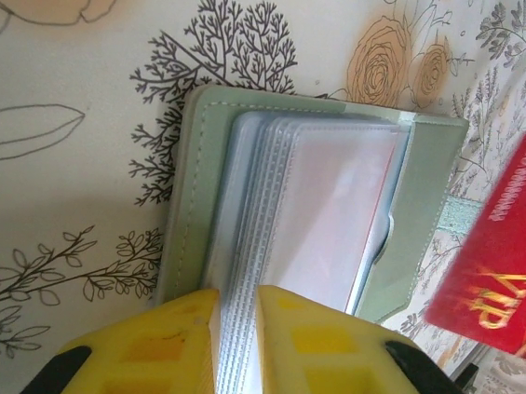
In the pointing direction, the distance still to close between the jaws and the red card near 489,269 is 3.2 cm.
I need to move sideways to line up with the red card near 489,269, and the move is 9.1 cm right.
